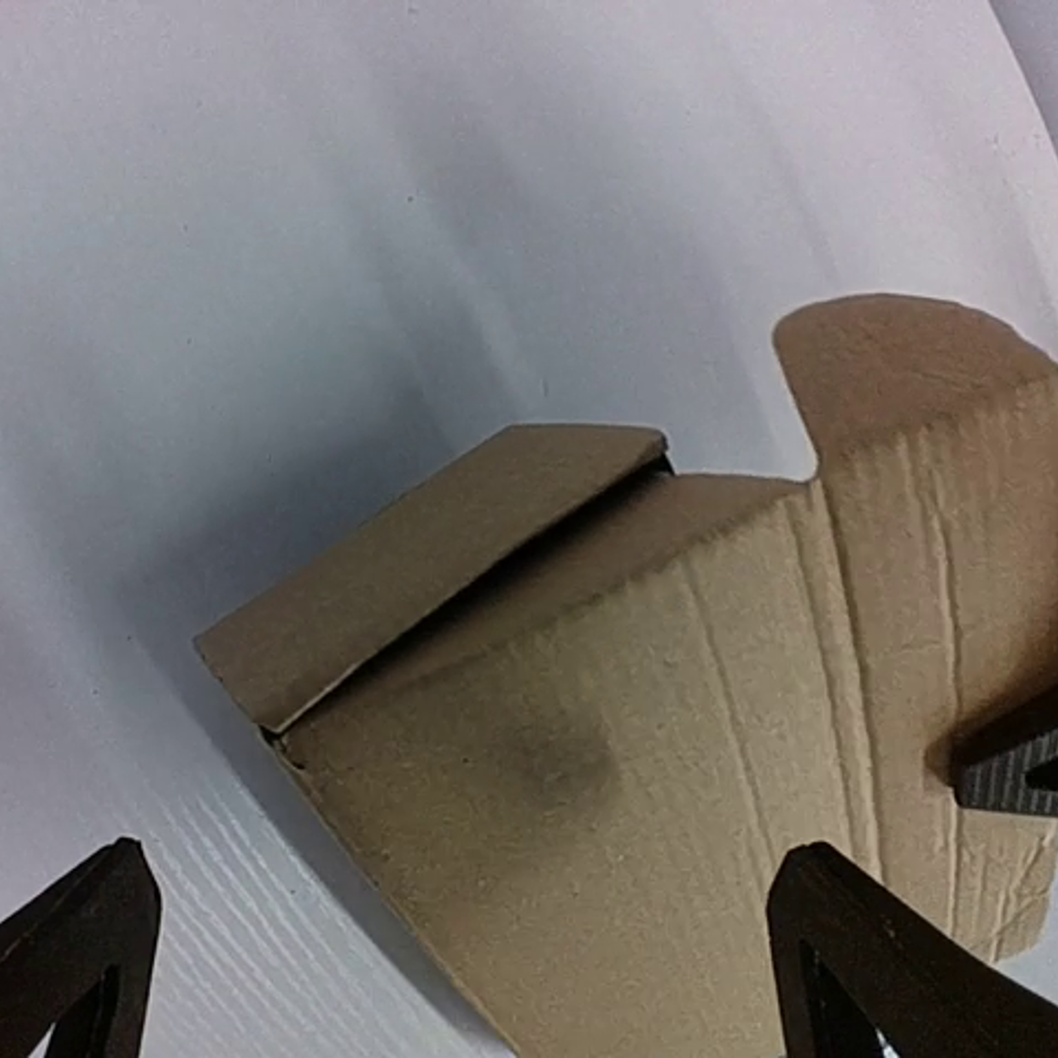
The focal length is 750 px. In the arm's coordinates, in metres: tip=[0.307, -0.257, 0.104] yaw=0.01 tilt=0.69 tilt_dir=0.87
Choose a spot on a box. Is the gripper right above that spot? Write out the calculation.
Box: pixel (591, 677)
Going straight down, the gripper lands at: (396, 848)
Offset right in the picture ≈ 0.025 m
Offset up in the picture ≈ 0.029 m
Picture right, in the arm's axes = (cos(yaw), sin(yaw)) = (cos(0.01), sin(0.01)) = (1.000, 0.010)
Picture up, in the arm's axes = (-sin(yaw), cos(yaw)) = (-0.010, 1.000)
Move = offset right × picture right + offset up × picture up = 0.025 × (1.000, 0.010) + 0.029 × (-0.010, 1.000) = (0.025, 0.029) m
New position = tip + move = (0.307, -0.257) + (0.025, 0.029) = (0.332, -0.228) m
Distance to move = √(0.025² + 0.029²) = 0.038 m
Lined up (within 0.02 m)? 0.038 ≥ 0.02, so no
